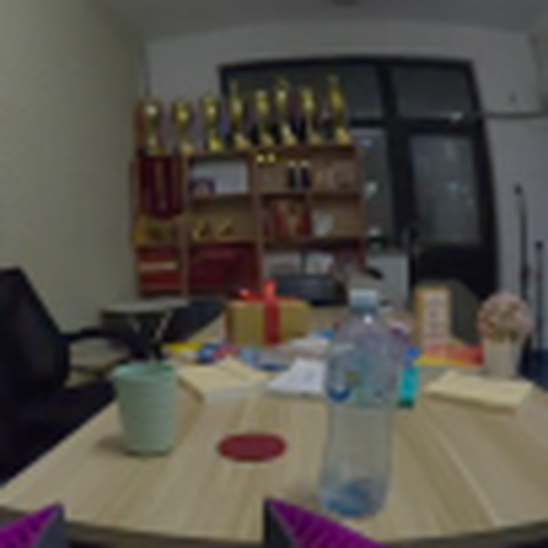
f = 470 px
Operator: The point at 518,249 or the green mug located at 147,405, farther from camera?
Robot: The point at 518,249, I'd say.
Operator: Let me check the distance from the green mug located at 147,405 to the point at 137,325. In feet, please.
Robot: 9 feet
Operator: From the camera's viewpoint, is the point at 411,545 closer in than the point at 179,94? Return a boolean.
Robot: true
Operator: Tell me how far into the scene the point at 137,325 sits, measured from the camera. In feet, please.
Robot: The camera is 10 feet from the point at 137,325.
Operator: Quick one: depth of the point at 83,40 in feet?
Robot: Approximately 9 feet.
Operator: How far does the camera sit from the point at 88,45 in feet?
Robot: 9 feet or so.
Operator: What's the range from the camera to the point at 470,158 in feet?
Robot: About 12 feet.
